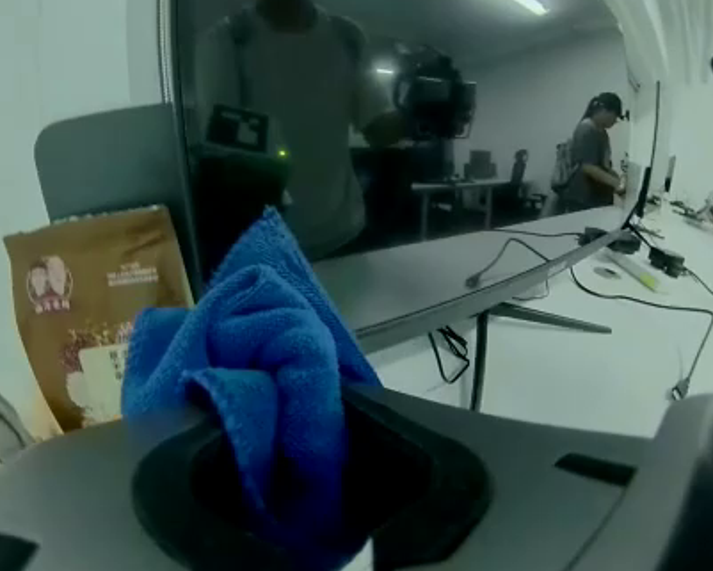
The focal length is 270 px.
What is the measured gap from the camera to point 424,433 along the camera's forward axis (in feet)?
0.232

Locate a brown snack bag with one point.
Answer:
(95, 315)

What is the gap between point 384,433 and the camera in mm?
79

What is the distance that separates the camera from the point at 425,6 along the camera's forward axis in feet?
1.437

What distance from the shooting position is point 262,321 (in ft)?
0.315

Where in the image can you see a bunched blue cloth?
(258, 354)

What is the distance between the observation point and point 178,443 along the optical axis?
0.191ft

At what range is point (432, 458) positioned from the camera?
0.210 ft
